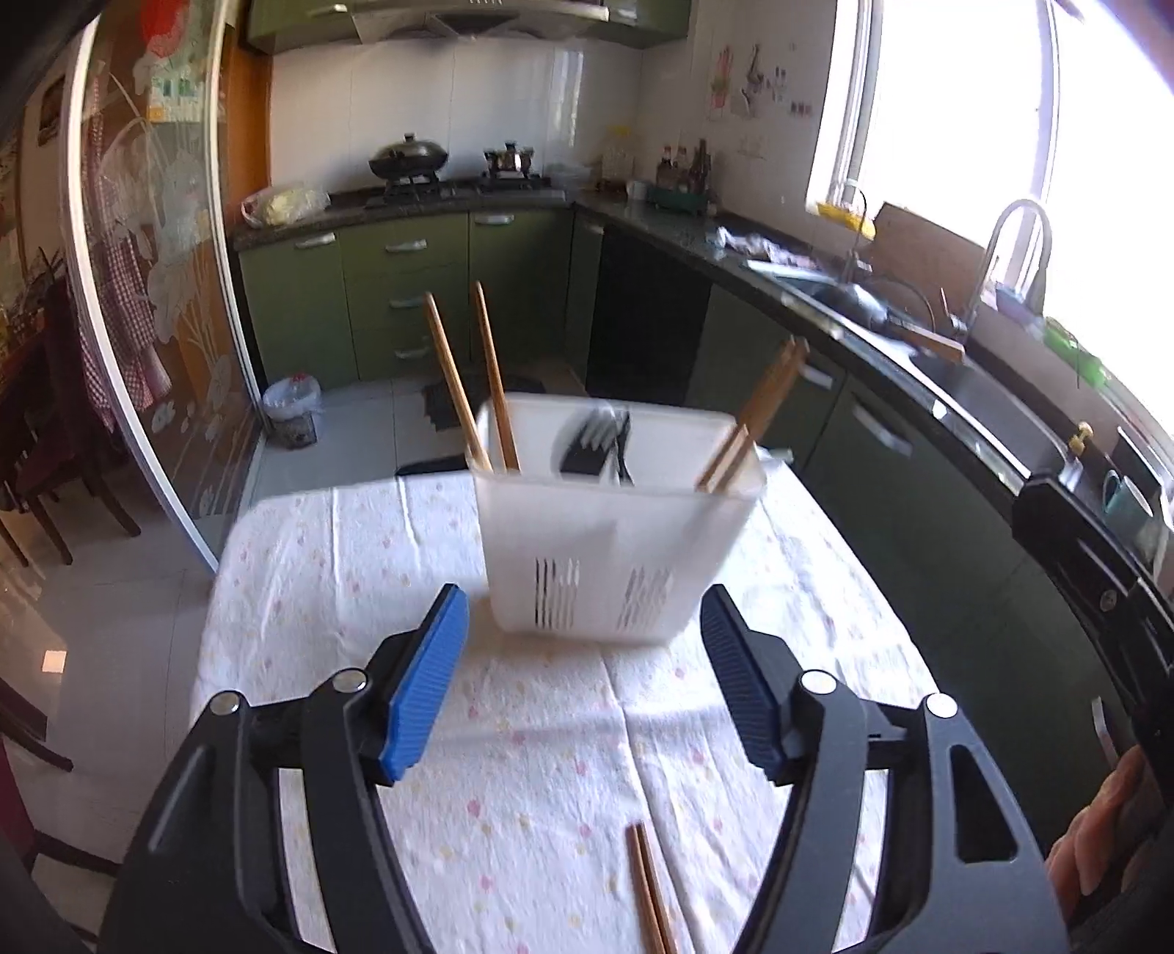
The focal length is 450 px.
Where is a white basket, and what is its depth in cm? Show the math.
Position in the image: (585, 558)
Edges: (478, 508), (738, 533)
Size in the image = √((738 − 478)² + (533 − 508)²) = 261 px
Physical size ≈ 13.1 cm
Depth = focal length × physical size / size in the image = 450 × 13.1 / 261 = 22.6 cm
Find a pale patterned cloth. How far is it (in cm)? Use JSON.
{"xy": [556, 743], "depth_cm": 24.8}
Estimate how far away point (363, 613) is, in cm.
30.3
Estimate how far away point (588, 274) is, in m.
1.519
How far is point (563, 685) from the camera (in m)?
0.284
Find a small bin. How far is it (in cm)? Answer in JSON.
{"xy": [291, 402], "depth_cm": 140.5}
